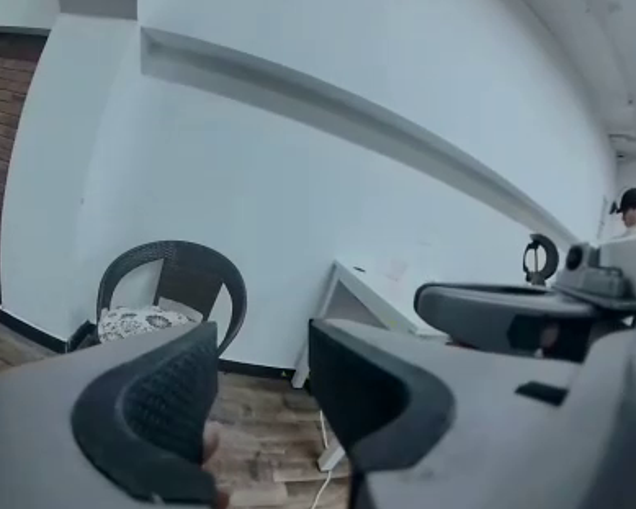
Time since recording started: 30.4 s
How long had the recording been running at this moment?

The recording had been running for 30.4 s.

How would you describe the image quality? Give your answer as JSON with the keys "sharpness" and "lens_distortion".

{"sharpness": "somewhat soft", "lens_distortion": "strong wide-angle curvature"}

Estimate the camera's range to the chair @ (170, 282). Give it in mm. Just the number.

936

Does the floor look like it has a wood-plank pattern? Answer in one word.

Yes

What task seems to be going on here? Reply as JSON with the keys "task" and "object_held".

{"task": "unclear; the gripper is open and pointed toward a room with furniture", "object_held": null}

